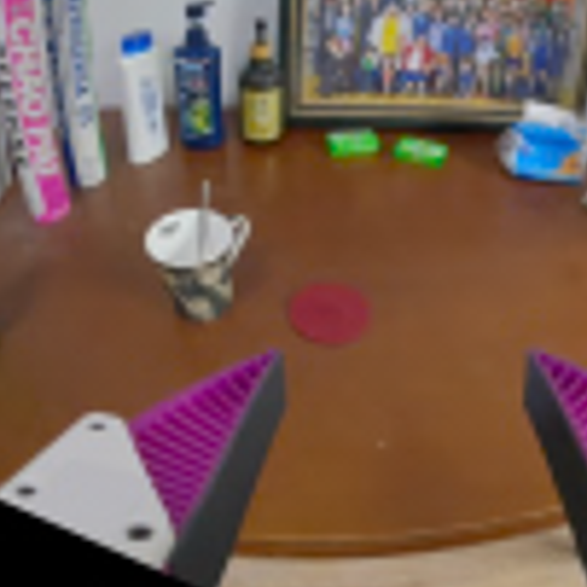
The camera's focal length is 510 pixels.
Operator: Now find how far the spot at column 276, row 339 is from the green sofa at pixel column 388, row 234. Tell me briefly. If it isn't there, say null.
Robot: null
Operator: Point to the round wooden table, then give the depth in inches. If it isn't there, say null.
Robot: column 456, row 363, 20.2 inches
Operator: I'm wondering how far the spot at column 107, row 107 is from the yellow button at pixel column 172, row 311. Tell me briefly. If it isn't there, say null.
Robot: null
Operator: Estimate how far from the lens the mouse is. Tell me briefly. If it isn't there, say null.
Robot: null
